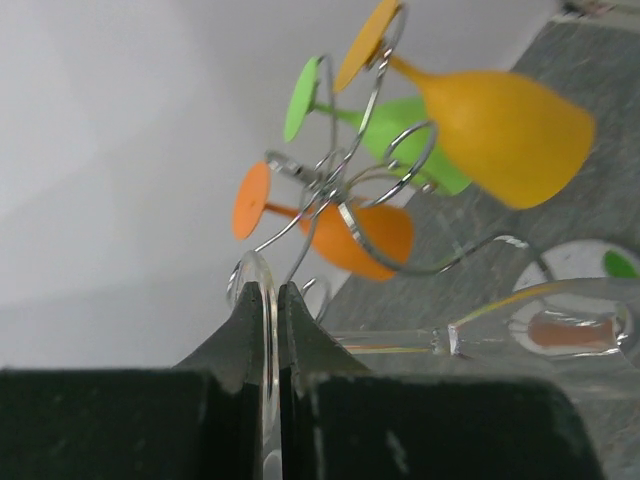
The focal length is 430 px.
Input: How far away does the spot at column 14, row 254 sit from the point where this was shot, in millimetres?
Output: 741 mm.
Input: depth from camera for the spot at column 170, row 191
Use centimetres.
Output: 73 cm.
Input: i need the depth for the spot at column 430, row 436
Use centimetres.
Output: 3 cm.
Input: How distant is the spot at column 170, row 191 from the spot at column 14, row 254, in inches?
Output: 13 in.
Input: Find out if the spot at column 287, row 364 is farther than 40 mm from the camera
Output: Yes.
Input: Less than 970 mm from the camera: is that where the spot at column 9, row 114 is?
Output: Yes.
